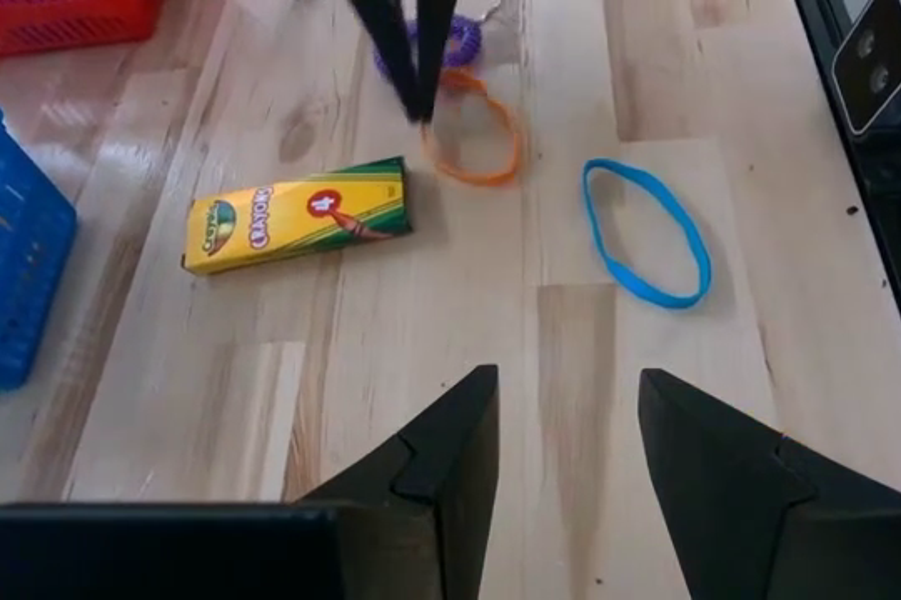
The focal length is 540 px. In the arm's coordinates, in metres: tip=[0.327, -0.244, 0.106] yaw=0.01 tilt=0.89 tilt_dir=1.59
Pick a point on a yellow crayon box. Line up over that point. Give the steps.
Yellow crayon box: at (337, 209)
Spot straight below the gripper: (551, 492)
Error right in the image ≈ -0.088 m
Error up in the image ≈ 0.113 m
Image right, in the arm's axes = (cos(yaw), sin(yaw)) = (cos(0.01), sin(0.01)) = (1.000, 0.010)
Image up, in the arm's axes = (-sin(yaw), cos(yaw)) = (-0.010, 1.000)
Move = error right × image right + error up × image up = -0.088 × (1.000, 0.010) + 0.113 × (-0.010, 1.000) = (-0.089, 0.112) m
New position = tip + move = (0.327, -0.244) + (-0.089, 0.112) = (0.238, -0.132) m
Length of the move = √((-0.089)² + 0.112²) = 0.143 m
Lined up before moving (within 0.02 m)? 0.143 ≥ 0.02, so no
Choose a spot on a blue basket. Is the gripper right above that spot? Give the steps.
Blue basket: at (25, 210)
Spot straight below the gripper: (551, 492)
Error right in the image ≈ -0.218 m
Error up in the image ≈ 0.110 m
Image right, in the arm's axes = (cos(yaw), sin(yaw)) = (cos(0.01), sin(0.01)) = (1.000, 0.010)
Image up, in the arm's axes = (-sin(yaw), cos(yaw)) = (-0.010, 1.000)
Move = error right × image right + error up × image up = -0.218 × (1.000, 0.010) + 0.110 × (-0.010, 1.000) = (-0.219, 0.108) m
New position = tip + move = (0.327, -0.244) + (-0.219, 0.108) = (0.108, -0.136) m
Length of the move = √((-0.219)² + 0.108²) = 0.244 m
Lined up (within 0.02 m)? 0.244 ≥ 0.02, so no
